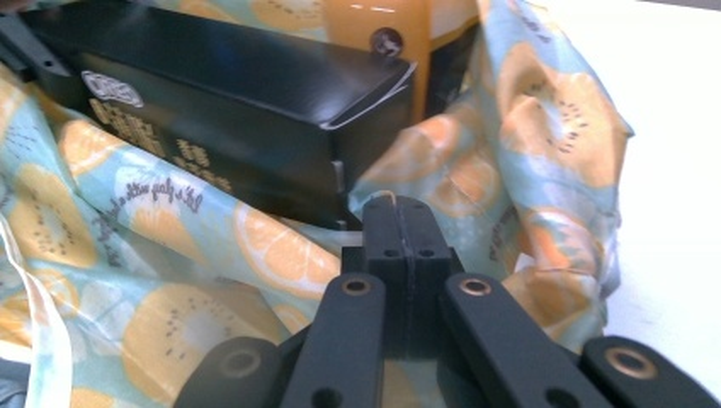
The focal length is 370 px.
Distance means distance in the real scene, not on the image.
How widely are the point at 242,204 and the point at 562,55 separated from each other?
99mm

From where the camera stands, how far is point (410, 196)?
0.349 ft

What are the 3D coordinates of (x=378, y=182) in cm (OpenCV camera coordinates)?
(0.5, -0.6, 9.9)

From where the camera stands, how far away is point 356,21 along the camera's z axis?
106 millimetres

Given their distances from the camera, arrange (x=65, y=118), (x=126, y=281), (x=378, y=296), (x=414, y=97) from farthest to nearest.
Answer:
(x=65, y=118), (x=126, y=281), (x=414, y=97), (x=378, y=296)

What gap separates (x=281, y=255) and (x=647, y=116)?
278 millimetres

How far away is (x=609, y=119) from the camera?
3.72 inches

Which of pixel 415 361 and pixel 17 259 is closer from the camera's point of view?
pixel 415 361

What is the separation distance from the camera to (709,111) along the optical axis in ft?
0.82

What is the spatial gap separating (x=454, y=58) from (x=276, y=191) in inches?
2.59

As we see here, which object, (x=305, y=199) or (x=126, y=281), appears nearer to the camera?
(x=305, y=199)

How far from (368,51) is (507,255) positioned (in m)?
0.07

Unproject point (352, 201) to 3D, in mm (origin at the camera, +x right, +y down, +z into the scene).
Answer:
(-2, 0, 97)

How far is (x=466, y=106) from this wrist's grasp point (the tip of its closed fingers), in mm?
46

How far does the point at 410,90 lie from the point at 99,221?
0.428 ft

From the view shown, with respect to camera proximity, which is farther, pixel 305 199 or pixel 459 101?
pixel 459 101

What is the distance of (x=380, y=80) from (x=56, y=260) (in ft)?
0.45

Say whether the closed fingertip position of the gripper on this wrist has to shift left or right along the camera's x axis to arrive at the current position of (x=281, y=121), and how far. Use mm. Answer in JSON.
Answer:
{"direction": "left", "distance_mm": 27}

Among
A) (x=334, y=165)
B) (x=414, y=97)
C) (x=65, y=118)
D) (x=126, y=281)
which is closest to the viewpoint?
(x=334, y=165)

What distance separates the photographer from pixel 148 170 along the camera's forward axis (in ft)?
0.39

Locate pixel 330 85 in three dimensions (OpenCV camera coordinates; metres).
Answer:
(-0.007, -0.028, 0.090)

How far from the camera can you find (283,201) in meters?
0.11

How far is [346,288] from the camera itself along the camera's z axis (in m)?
0.07

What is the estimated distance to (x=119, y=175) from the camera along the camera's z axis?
12.7 centimetres

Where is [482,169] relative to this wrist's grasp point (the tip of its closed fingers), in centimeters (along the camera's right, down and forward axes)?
(3.4, -1.8, 1.6)

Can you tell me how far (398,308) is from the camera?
77 millimetres

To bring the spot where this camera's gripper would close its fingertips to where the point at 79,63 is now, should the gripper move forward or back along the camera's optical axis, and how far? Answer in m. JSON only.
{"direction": "forward", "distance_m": 0.030}
